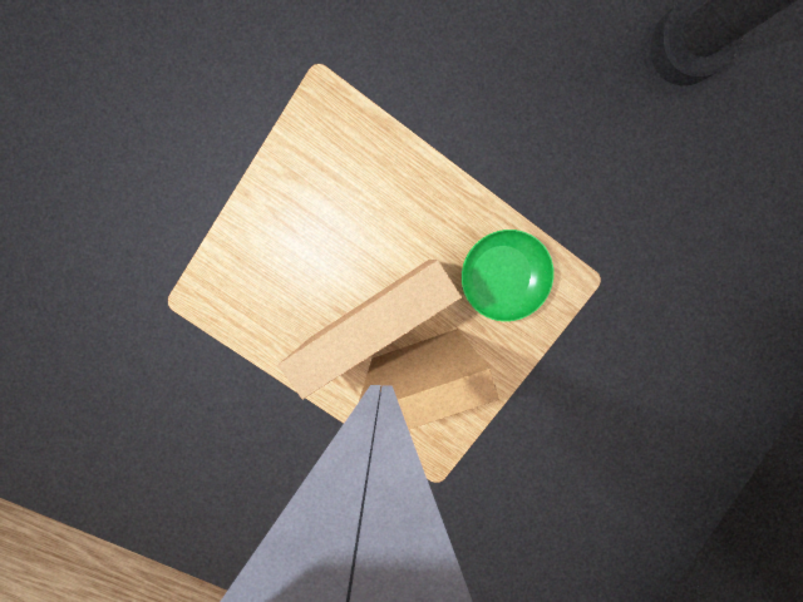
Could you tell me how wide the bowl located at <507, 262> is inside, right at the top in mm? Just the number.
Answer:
108
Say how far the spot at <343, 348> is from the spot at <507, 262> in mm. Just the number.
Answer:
232
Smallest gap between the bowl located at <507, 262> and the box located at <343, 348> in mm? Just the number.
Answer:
16
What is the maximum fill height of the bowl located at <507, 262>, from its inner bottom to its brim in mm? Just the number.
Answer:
23
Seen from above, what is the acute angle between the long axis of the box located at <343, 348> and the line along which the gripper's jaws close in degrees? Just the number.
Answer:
34
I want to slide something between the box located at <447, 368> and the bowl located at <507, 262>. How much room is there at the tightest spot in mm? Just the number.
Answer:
33
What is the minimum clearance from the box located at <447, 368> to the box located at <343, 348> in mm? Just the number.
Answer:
26
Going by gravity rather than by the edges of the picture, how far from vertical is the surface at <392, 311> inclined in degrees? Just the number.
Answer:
90
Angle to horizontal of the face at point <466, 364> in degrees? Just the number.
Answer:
90
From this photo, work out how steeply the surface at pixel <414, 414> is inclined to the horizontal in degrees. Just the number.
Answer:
0
